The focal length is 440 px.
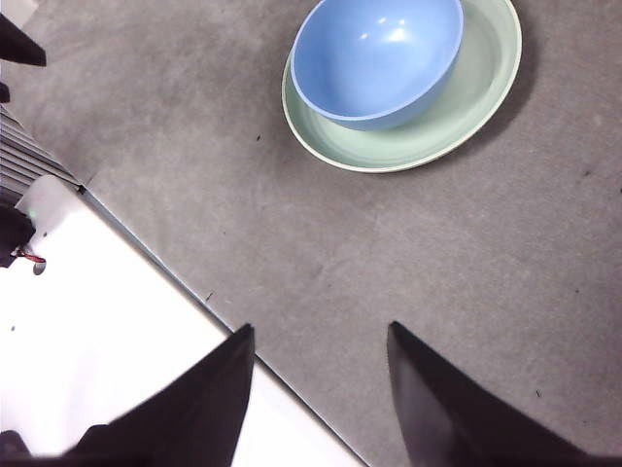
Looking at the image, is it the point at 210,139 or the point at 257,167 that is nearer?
the point at 257,167

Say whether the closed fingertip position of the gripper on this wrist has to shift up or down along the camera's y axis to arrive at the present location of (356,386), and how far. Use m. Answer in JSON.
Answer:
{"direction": "down", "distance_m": 0.084}

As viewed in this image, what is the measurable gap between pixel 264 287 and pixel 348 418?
12.4cm

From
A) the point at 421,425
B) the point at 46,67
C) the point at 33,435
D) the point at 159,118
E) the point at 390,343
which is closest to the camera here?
the point at 421,425

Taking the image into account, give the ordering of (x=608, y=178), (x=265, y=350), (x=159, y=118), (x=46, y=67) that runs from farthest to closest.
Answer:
(x=46, y=67) > (x=159, y=118) > (x=265, y=350) > (x=608, y=178)

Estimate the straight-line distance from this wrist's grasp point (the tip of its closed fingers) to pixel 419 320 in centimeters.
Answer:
21.2

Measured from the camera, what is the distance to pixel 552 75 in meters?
0.338

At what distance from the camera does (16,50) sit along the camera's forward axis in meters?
0.242

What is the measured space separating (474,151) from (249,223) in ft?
0.662

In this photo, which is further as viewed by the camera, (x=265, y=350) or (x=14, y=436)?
(x=14, y=436)

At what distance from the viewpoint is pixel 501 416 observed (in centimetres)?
7.5

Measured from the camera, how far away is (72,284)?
455 millimetres

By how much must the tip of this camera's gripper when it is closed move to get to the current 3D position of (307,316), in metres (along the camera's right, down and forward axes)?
(-0.010, 0.038, 0.229)

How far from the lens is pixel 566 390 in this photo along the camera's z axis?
27.4 centimetres

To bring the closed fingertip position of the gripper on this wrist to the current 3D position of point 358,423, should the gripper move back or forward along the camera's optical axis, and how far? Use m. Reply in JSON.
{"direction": "forward", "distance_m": 0.190}

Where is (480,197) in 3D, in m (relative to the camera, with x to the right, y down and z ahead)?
(0.121, -0.026, 0.330)

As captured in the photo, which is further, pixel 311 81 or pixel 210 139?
pixel 210 139

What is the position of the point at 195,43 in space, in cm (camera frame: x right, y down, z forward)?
(-14.0, -21.5, 50.1)

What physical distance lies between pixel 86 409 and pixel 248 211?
0.231 m

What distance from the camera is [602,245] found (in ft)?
0.954

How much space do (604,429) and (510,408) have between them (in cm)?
24.3

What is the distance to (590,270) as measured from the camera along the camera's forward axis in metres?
0.289

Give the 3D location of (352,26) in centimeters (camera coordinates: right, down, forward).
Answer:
(2.9, -17.9, 38.3)

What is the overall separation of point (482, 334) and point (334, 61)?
0.840ft

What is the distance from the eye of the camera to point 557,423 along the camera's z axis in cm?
27.1

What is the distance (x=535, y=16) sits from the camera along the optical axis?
0.359 metres

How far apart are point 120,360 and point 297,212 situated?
0.213 m
